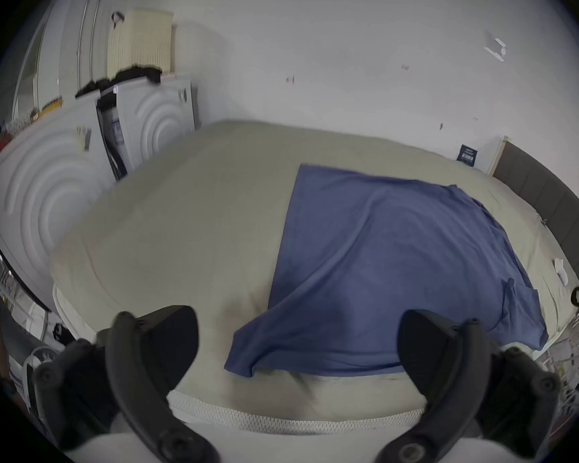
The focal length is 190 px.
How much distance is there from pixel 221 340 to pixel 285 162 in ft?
1.624

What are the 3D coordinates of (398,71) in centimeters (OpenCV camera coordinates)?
(59.0, -88.3, 68.0)

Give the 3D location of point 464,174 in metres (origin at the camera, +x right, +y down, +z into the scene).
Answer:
(0.902, -0.284, 0.676)

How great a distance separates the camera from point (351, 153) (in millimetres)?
658

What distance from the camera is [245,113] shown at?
40.33 inches

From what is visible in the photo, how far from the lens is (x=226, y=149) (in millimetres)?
630

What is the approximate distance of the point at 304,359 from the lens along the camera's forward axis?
0.619ft

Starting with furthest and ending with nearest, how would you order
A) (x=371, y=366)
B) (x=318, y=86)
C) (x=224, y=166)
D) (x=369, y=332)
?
1. (x=318, y=86)
2. (x=224, y=166)
3. (x=369, y=332)
4. (x=371, y=366)

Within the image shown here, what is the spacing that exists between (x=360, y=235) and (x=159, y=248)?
0.382 m

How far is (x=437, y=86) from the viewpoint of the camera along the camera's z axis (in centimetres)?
65.6

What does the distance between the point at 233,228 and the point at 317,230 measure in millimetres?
156

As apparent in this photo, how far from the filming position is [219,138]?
718mm

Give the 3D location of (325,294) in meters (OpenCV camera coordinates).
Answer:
(0.050, 0.090, 0.259)

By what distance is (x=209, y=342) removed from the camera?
20.3 centimetres

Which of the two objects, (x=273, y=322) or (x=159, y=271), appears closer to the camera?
(x=273, y=322)

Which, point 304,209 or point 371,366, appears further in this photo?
point 304,209

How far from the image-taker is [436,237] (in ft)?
1.130

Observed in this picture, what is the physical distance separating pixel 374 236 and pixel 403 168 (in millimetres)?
441

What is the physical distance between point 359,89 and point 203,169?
3.046ft

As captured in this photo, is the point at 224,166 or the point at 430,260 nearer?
the point at 430,260

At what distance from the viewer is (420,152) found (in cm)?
82.5

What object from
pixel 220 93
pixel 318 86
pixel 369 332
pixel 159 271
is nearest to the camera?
pixel 369 332

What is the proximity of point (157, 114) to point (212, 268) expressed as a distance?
0.880 m
